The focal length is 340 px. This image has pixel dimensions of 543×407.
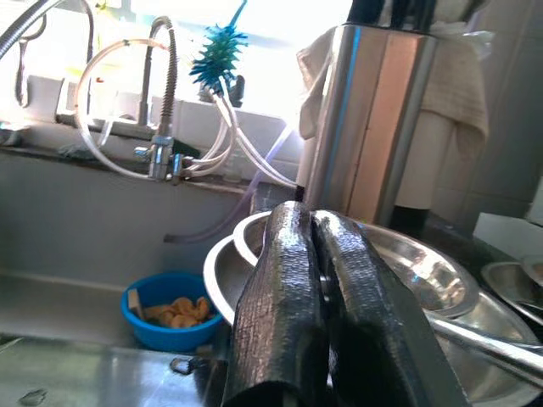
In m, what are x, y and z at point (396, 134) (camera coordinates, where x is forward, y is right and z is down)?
(0.379, 0.138, -0.071)

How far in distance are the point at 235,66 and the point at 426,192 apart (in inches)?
13.06

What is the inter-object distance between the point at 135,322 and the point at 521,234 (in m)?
0.590

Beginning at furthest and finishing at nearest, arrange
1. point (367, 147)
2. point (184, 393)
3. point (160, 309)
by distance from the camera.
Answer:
1. point (160, 309)
2. point (367, 147)
3. point (184, 393)

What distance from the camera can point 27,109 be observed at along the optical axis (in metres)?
0.599

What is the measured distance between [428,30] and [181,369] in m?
0.420

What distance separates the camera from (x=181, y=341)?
48.2 cm

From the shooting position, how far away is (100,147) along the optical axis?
1.865 feet

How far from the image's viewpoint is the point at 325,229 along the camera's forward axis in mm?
83

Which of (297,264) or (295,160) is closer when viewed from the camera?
(297,264)

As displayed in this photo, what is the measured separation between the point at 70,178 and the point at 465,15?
646mm

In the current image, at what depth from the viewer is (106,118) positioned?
55.7 centimetres

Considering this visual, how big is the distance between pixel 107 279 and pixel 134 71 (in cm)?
36.9

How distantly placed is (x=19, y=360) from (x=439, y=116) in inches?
20.43

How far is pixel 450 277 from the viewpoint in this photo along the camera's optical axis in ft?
0.731

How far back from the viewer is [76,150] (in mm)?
560

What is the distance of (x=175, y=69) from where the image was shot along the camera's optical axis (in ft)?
1.367

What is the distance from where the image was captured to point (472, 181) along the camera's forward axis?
67.4cm

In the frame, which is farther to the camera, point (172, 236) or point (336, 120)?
point (172, 236)

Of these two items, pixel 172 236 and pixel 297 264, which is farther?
pixel 172 236

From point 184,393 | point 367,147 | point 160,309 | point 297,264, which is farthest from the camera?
point 160,309

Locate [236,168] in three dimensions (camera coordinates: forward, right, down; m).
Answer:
(0.591, -0.065, -0.051)

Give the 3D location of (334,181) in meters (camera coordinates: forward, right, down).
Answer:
(0.397, 0.072, -0.019)
